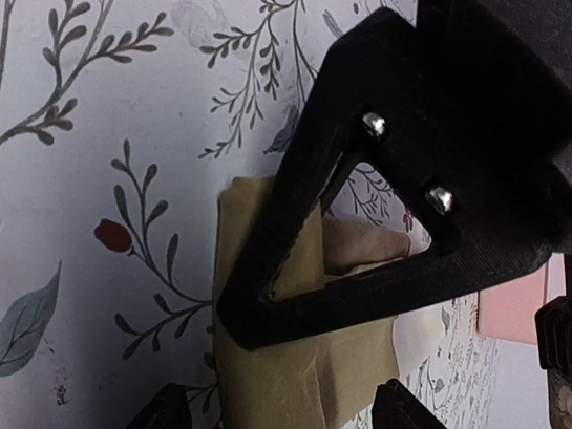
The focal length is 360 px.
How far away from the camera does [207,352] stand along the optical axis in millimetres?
103

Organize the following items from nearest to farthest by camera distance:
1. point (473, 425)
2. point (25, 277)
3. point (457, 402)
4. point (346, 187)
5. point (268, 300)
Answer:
1. point (25, 277)
2. point (268, 300)
3. point (346, 187)
4. point (457, 402)
5. point (473, 425)

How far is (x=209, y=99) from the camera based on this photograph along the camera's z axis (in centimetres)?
10.7

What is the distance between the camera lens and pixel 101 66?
0.263ft

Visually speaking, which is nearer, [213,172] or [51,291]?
[51,291]

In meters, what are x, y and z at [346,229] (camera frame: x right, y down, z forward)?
(0.025, 0.006, 0.147)

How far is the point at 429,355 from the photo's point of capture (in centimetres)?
24.3

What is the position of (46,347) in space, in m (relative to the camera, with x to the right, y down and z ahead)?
(-0.057, 0.032, 0.068)

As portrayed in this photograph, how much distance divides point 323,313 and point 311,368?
0.032 meters

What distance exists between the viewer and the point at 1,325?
0.061m

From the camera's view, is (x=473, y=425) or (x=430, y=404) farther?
(x=473, y=425)

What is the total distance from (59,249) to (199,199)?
4.4 centimetres

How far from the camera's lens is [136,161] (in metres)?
0.089

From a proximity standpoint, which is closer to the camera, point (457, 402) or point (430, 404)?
point (430, 404)

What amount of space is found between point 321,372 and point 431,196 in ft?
0.299

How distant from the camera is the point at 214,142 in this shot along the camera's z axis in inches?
4.26

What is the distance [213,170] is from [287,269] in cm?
3.7

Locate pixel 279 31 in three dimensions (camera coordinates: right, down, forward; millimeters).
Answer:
(-2, -74, 132)

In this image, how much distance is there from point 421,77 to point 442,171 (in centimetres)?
2.0

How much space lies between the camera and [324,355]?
0.434 ft

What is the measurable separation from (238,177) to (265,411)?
0.073m

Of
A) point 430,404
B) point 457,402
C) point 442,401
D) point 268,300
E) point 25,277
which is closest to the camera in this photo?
point 25,277

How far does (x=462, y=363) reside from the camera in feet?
1.068
